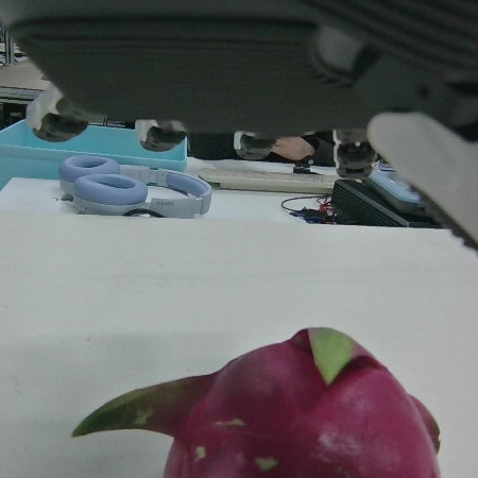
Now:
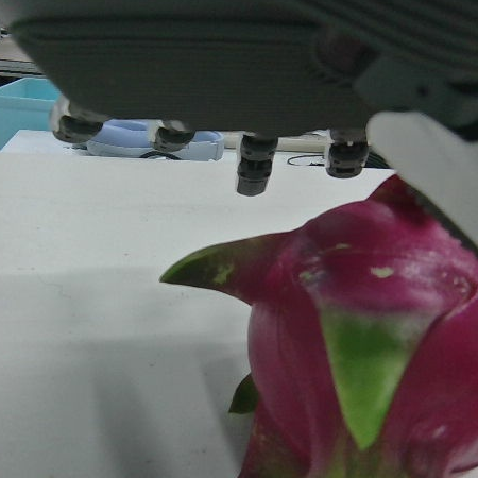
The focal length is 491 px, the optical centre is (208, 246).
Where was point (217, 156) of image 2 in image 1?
[203, 210]
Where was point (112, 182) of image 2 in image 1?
[90, 246]
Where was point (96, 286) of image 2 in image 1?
[50, 379]
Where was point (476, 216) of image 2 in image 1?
on the gripper
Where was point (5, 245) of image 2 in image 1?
out of view
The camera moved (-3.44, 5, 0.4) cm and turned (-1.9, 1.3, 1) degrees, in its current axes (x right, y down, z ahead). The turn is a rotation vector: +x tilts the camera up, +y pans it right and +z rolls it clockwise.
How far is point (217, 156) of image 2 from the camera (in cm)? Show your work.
Match in image 1: (203, 210)
Lens distortion: small
With the camera's turn undone = (203, 210) rotated by (1.9, -1.3, -1) degrees = (191, 194)
Shift in y = 194 − 156 = 38 px
Pixels from centre = 194 − 246 = -52 px
Depth = (focal length × move down − pixels from centre × move ahead) ÷ shift = (491 × 5 − (-52) × 0.4) ÷ 38 = (2455 − (-20.8)) ÷ 38 = 2475.8 ÷ 38 = 65.2 cm
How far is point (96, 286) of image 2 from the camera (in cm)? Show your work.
Match in image 1: (50, 379)
Lens distortion: small
With the camera's turn undone = (50, 379) rotated by (1.9, -1.3, -1) degrees = (41, 365)
Shift in y = 365 − 286 = 79 px
Pixels from centre = 365 − 246 = 119 px
Depth = (focal length × move down − pixels from centre × move ahead) ÷ shift = (491 × 5 − 119 × 0.4) ÷ 79 = (2455 − 47.6) ÷ 79 = 2407.4 ÷ 79 = 30.5 cm
